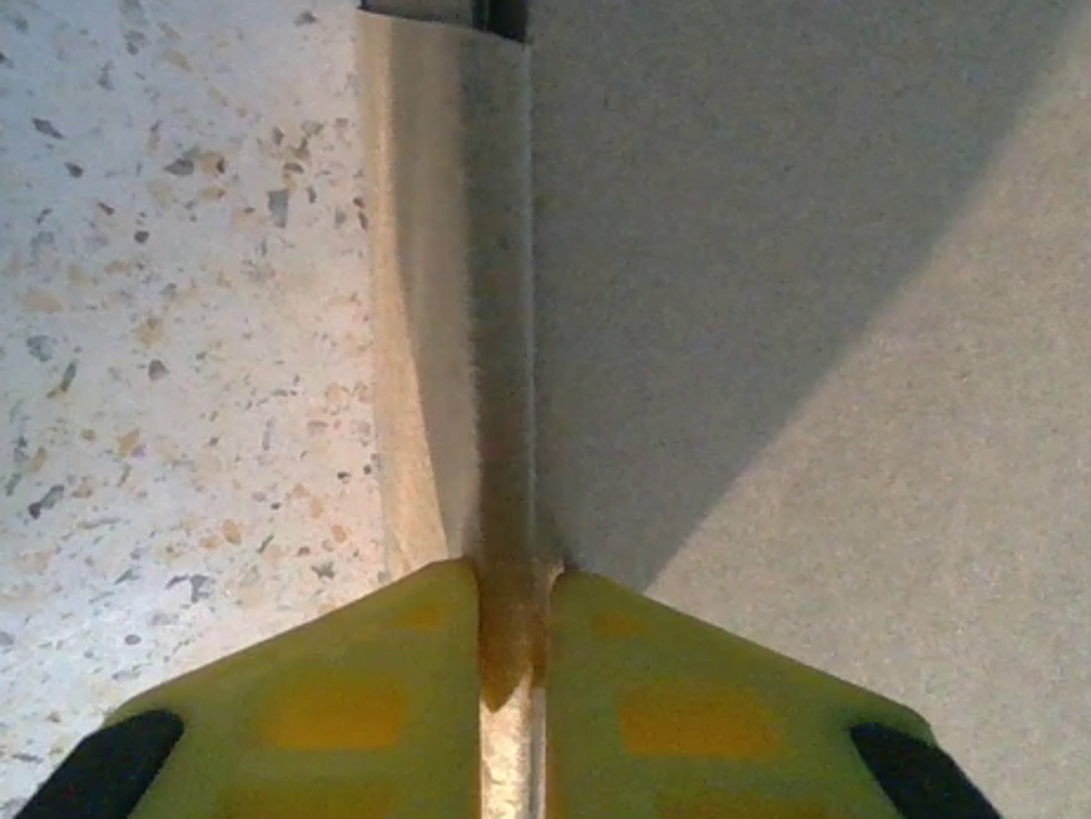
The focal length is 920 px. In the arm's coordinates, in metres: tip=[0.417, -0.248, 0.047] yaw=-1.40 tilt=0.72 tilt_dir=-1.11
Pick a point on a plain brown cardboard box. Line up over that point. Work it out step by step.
Plain brown cardboard box: at (870, 300)
Going straight down, the gripper lands at: (383, 526)
Error right in the image ~ 0.046 m
Error up in the image ~ 0.028 m
Image right, in the arm's axes = (cos(yaw), sin(yaw)) = (cos(-1.40), sin(-1.40)) = (0.170, -0.985)
Image up, in the arm's axes = (-sin(yaw), cos(yaw)) = (0.985, 0.170)
Move = error right * image right + error up * image up = 0.046 * (0.170, -0.985) + 0.028 * (0.985, 0.170) = (0.035, -0.041) m
Target = tip + move = (0.417, -0.248) + (0.035, -0.041) = (0.452, -0.289) m
Distance to move = sqrt(0.035**2 + (-0.041)**2) = 0.054 m
Lined up already (within 0.02 m)? 0.054 >= 0.02, so no
